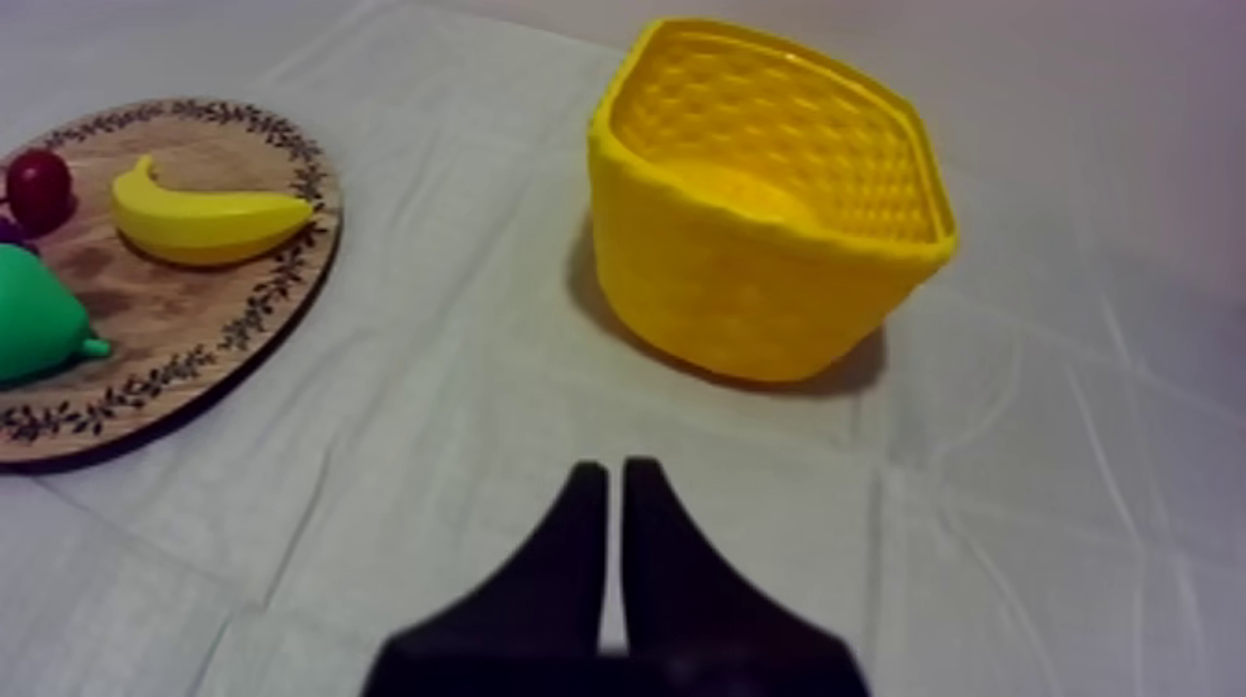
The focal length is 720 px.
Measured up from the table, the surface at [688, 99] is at 5 cm.
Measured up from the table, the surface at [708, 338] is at 3 cm.
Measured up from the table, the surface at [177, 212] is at 4 cm.
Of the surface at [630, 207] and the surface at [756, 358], the surface at [630, 207] is higher.
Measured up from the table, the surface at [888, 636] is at 0 cm.
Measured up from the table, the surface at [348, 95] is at 0 cm.
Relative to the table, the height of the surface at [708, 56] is 8 cm.
